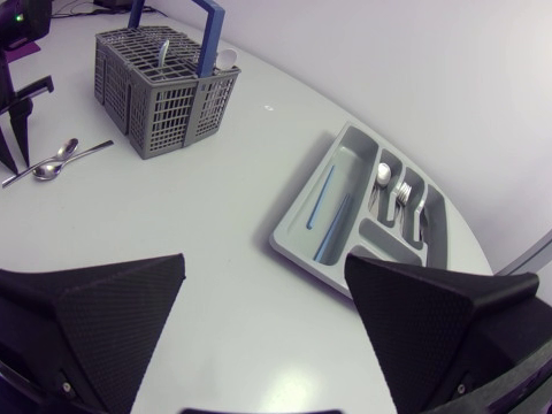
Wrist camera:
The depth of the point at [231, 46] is 73.9 cm.
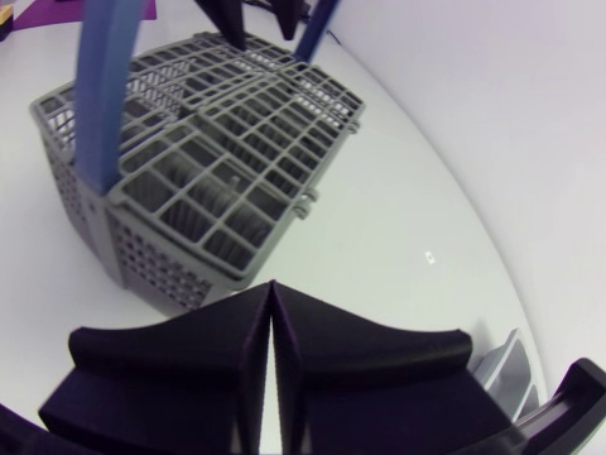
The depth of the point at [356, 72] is 65.8 cm.
